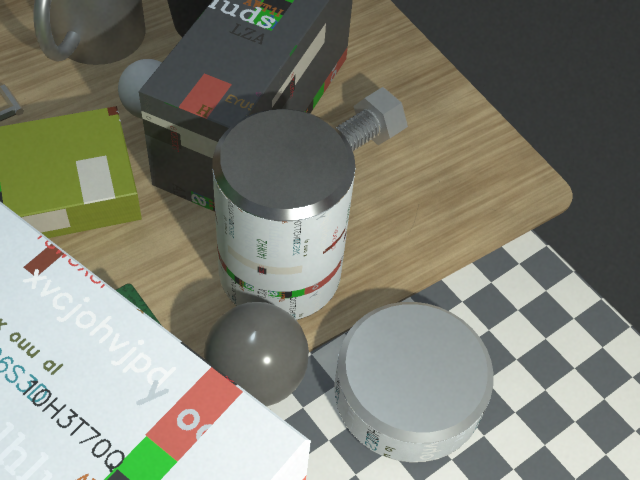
the box @ (236,81) observed depth - 55.1 centimeters
the box @ (236,81) to the ball @ (259,350) straight line - 16.0 centimeters
depth reading for the can @ (412,381) - 51.1 centimeters
range to the ball @ (259,350) - 49.2 centimeters
the surface at (194,455) depth estimate - 20.8 centimeters
